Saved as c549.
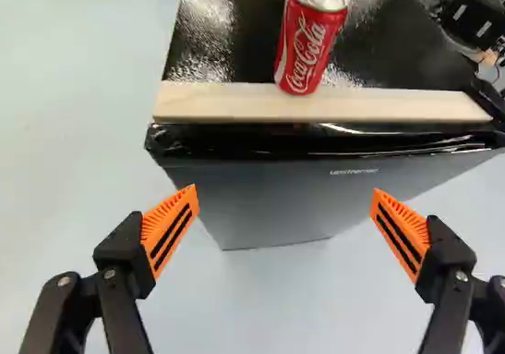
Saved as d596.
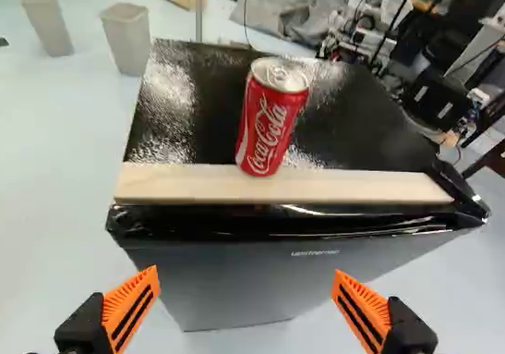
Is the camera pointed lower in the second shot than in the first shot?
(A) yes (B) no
(B)
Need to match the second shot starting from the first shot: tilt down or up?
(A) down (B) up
(B)
